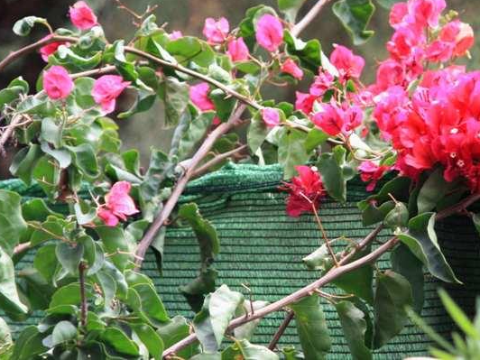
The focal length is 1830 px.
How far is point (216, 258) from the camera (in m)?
1.93
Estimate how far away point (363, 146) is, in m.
1.77
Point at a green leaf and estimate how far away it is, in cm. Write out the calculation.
Location: (205, 252)
Opposite edges: (195, 203), (200, 308)
Apparent span = √((200 - 195)² + (308 - 203)²) = 105 px
Actual span ≈ 10.7 cm
Distance from the camera = focal length · actual span / apparent span = 1830 · 10.7 / 105 = 186.5 cm
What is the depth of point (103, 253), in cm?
172.6
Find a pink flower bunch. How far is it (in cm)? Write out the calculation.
Location: (421, 39)
Opposite edges: (376, 88), (446, 3)
Apparent span = √((446 - 376)² + (88 - 3)²) = 110 px
Actual span ≈ 11.5 cm
Distance from the camera = focal length · actual span / apparent span = 1830 · 11.5 / 110 = 191.3 cm
